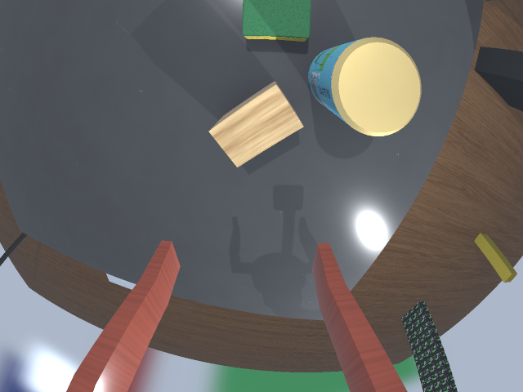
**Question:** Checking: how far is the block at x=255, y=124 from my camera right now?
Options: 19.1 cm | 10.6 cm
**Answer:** 19.1 cm

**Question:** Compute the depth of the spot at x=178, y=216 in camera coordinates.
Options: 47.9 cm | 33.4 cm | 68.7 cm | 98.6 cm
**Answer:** 33.4 cm

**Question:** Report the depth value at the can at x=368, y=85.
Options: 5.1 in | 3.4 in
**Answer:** 5.1 in

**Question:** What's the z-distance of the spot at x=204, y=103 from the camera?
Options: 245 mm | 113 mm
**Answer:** 245 mm

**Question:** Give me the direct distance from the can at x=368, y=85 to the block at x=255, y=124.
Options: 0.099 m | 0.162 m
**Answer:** 0.099 m

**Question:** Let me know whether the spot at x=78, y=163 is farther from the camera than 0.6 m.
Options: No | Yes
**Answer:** No

